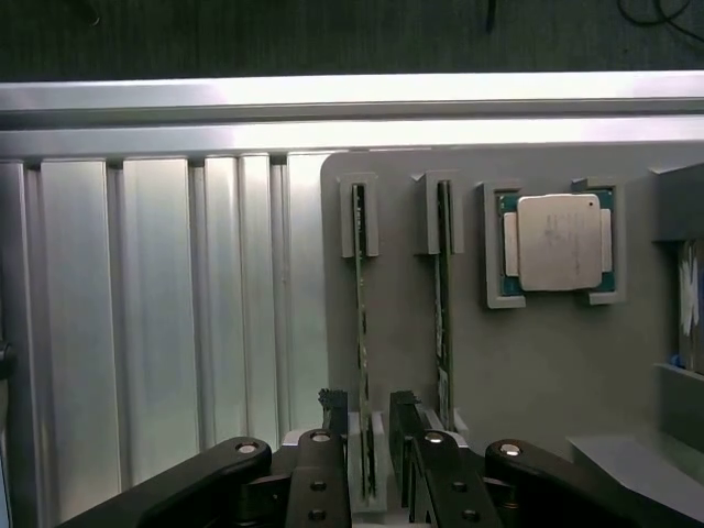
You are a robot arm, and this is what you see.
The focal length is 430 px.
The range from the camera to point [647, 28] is 1.068 m.
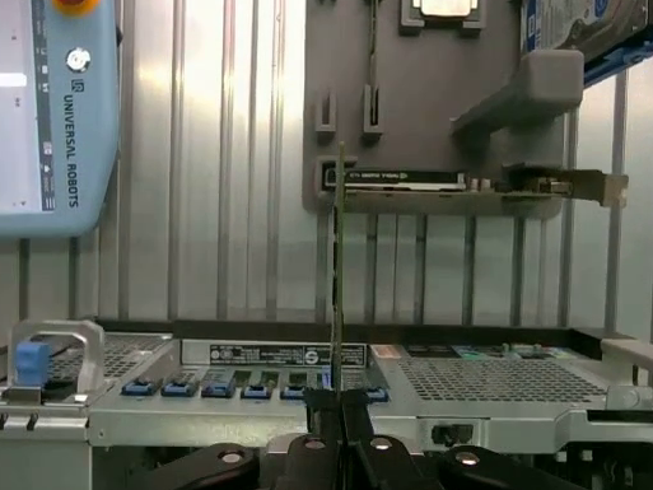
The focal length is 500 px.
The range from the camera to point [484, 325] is 0.410 m.
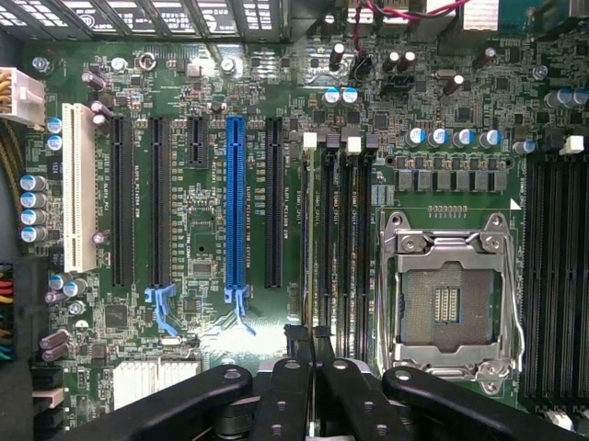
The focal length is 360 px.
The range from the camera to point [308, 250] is 0.197 m.
